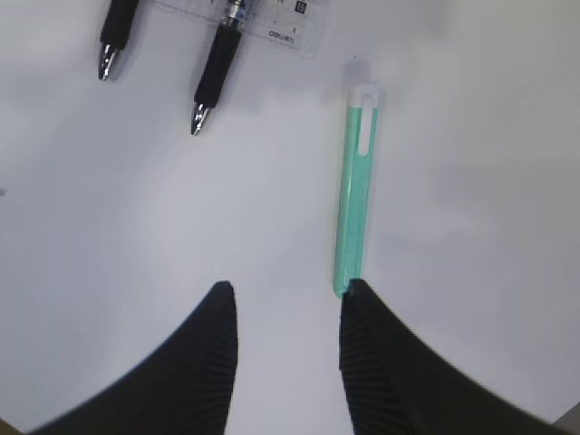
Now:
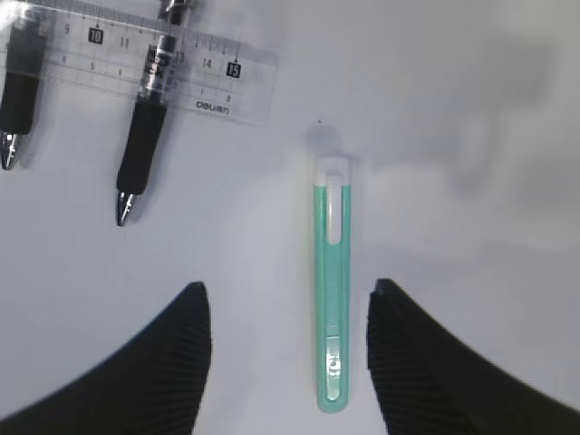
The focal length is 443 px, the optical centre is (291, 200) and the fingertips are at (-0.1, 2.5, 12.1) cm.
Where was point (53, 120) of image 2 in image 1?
[143, 38]
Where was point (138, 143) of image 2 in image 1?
[216, 62]
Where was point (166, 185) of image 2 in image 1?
[231, 103]
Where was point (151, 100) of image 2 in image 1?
[232, 26]
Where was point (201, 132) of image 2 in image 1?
[266, 61]
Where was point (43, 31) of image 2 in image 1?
out of view
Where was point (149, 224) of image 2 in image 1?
[218, 135]
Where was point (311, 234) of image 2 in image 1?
[342, 152]
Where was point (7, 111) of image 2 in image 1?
[110, 25]
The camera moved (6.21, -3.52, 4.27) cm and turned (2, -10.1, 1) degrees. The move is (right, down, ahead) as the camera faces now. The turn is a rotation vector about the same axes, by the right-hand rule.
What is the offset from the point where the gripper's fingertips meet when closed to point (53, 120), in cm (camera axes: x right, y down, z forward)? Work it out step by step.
Match in image 1: (143, 38)
Lens distortion: small
With the camera's turn undone = (143, 38) rotated by (-2, 10.1, -1) degrees = (225, 63)
Disparity in x = 225 − 53 = 172 px
Pixels from centre = 225 − 291 = -66 px
Depth = (focal length × move right − pixels from centre × move ahead) / disparity = (443 × 6.21 − (-66) × 4.27) / 172 = (2751.03 − (-281.82)) / 172 = 3032.85 / 172 = 17.6 cm
Right of the camera ≈ -9.3 cm
Down from the camera ≈ -3.1 cm
From the fingertips = (right, down, depth) − fingertips = (-9.3, -3.1, 17.6) − (-0.1, 2.5, 12.1) = (-9.2, -5.6, 5.5) cm
Between the fingers? no
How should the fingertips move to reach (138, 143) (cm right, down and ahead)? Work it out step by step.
Match in image 1: (216, 62)
Lens distortion: small
With the camera's turn undone = (216, 62) rotated by (-2, 10.1, -1) degrees = (293, 81)
Disparity in x = 293 − 138 = 155 px
Pixels from centre = 293 − 291 = 2 px
Depth = (focal length × move right − pixels from centre × move ahead) / disparity = (443 × 6.21 − 2 × 4.27) / 155 = (2751.03 − 8.54) / 155 = 2742.49 / 155 = 17.7 cm
Right of the camera = (x − centre x) × depth / focal length = (138 − 291) × 17.7 / 443 = -6.1 cm
Down from the camera = (y − centre y) × depth / focal length = (143 − 200) × 17.7 / 443 = -2.3 cm
From the fingertips = (right, down, depth) − fingertips = (-6.1, -2.3, 17.7) − (-0.1, 2.5, 12.1) = (-6.0, -4.8, 5.6) cm
Between the fingers? no
